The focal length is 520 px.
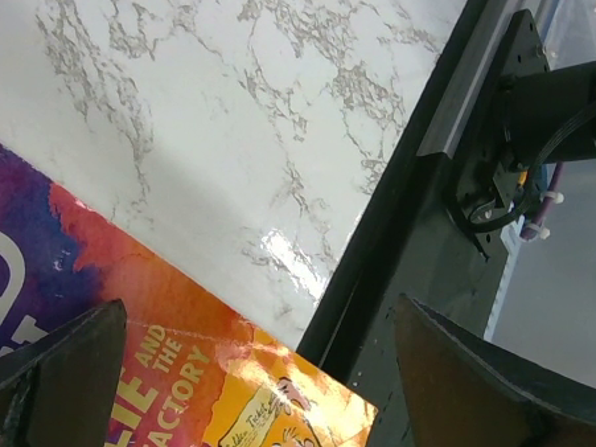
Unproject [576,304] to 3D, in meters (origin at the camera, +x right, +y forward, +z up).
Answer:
(0.272, 0.518, -0.080)

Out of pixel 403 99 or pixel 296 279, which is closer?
pixel 296 279

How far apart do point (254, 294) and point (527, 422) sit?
0.146 meters

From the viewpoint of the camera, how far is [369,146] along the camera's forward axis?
0.274 m

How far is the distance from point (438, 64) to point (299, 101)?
0.144 metres

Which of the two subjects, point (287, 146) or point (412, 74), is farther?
point (412, 74)

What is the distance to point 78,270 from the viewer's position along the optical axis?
0.134 meters

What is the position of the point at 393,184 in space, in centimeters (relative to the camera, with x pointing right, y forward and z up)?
(5.5, 30.6, 2.2)

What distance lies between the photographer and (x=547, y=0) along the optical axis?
1.535 ft

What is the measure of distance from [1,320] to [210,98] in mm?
112

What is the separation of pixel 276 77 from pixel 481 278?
211 millimetres

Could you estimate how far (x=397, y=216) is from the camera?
30.4cm

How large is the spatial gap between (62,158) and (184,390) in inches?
3.22

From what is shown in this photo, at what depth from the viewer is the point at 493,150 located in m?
0.360

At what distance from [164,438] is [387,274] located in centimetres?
16.2

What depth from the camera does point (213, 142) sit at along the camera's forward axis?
199 millimetres

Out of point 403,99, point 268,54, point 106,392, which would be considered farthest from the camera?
point 403,99

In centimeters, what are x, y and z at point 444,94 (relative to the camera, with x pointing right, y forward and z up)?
(9.6, 35.2, 8.5)

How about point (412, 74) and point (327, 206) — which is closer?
point (327, 206)

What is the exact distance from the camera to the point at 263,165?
0.218m

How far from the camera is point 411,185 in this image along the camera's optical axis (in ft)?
1.041

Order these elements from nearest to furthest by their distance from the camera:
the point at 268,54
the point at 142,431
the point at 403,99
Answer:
the point at 142,431, the point at 268,54, the point at 403,99

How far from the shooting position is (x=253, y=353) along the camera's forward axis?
0.179m
